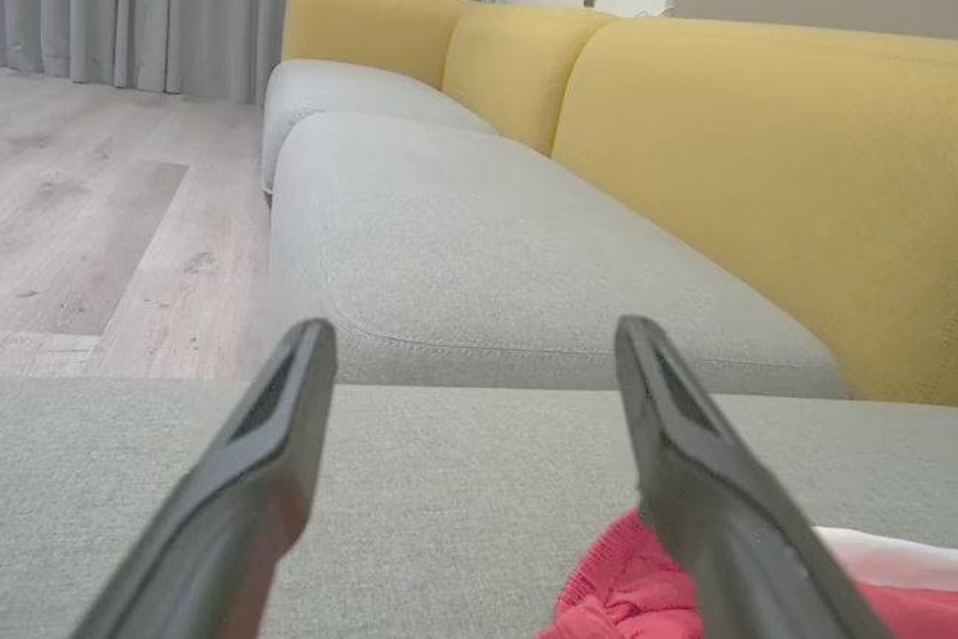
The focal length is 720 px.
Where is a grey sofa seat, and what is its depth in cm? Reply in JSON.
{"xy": [473, 263], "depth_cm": 70.5}
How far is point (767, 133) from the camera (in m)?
0.965
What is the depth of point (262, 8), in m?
3.269
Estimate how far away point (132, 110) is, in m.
2.784
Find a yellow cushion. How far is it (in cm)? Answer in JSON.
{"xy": [947, 190], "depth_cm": 70.3}
